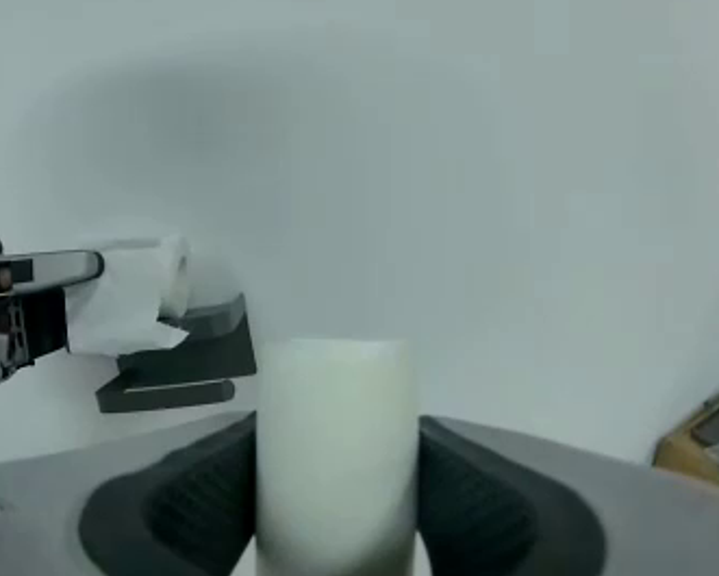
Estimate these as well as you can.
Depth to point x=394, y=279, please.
14.7 inches
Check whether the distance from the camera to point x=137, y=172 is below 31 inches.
Yes
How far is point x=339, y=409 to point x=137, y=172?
14.7 inches
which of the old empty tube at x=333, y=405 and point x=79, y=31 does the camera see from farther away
Point x=79, y=31
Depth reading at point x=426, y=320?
15.1 inches
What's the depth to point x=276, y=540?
3.6 inches
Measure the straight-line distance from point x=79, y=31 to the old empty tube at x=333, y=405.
21.9 inches
